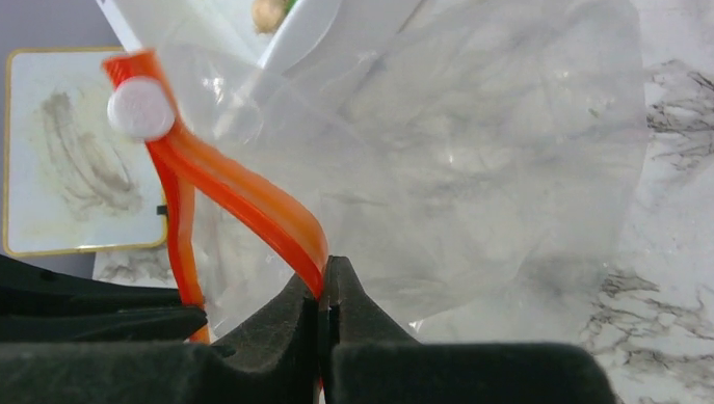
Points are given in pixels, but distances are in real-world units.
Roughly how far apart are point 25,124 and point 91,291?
518 mm

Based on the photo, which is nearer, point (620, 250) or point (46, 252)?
point (620, 250)

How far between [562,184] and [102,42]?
0.792 m

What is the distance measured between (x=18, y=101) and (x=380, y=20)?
21.07 inches

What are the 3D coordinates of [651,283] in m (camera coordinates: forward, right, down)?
(0.323, 0.210, 0.058)

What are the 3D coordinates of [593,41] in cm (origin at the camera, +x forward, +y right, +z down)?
(35.9, 18.7, -12.7)

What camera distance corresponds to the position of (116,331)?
0.223 m

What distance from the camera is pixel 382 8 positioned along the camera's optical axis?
1.343ft

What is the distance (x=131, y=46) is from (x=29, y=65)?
0.265 m

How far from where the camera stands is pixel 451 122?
421 millimetres

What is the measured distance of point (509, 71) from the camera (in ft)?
1.296

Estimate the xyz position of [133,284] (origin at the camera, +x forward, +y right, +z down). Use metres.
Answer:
(0.702, -0.355, 0.130)

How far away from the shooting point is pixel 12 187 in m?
0.595

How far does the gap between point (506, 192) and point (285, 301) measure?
322mm

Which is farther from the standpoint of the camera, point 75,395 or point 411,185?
point 411,185

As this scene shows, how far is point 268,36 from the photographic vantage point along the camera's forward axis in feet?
1.856

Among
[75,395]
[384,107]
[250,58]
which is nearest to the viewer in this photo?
[75,395]

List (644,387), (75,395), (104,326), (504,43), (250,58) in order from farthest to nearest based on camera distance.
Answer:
(250,58) > (504,43) > (644,387) > (104,326) > (75,395)

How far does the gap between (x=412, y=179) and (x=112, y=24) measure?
0.386 metres

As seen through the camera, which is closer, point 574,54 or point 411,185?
point 574,54

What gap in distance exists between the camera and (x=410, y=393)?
0.031 meters

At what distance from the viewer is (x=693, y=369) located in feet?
1.002

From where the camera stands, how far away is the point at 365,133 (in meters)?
0.473
